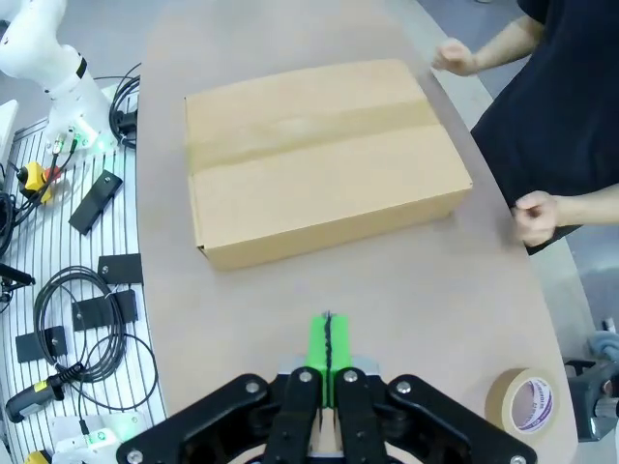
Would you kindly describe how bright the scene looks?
Bright and evenly lit.
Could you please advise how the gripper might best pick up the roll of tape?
Grip it gently by its rim.
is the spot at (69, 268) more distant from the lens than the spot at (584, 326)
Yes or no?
No
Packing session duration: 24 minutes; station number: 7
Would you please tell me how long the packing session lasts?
The packing session lasts 24 minutes.
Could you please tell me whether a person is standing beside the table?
Yes, at the right.
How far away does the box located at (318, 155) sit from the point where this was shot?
40.9 cm
